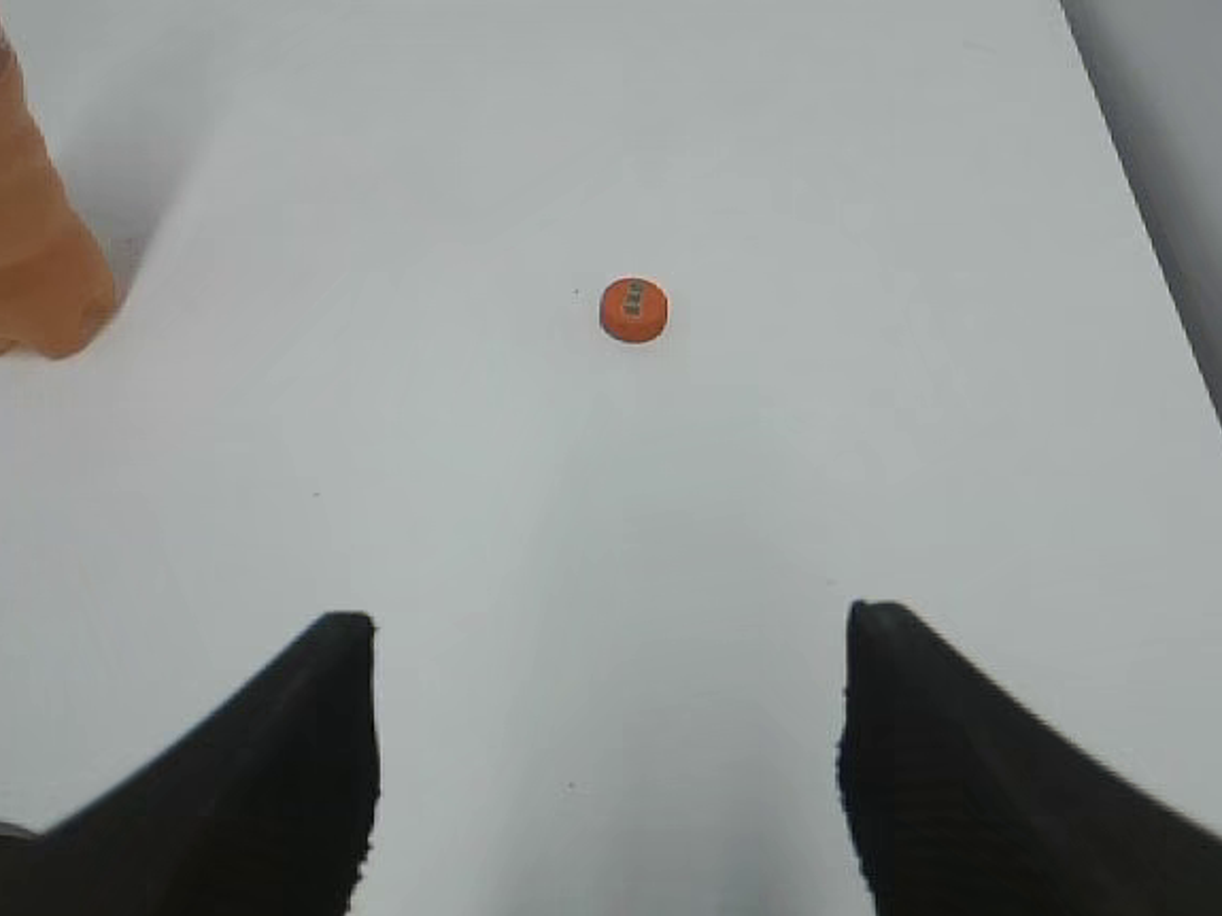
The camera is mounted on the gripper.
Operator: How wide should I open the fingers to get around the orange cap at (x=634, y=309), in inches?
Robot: 1.1 inches, roughly.
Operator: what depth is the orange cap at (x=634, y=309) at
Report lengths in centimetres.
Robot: It's about 44.2 centimetres away.
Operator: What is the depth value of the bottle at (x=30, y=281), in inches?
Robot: Approximately 15.5 inches.
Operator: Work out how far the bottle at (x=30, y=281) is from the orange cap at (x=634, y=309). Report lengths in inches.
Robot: Around 9.1 inches.
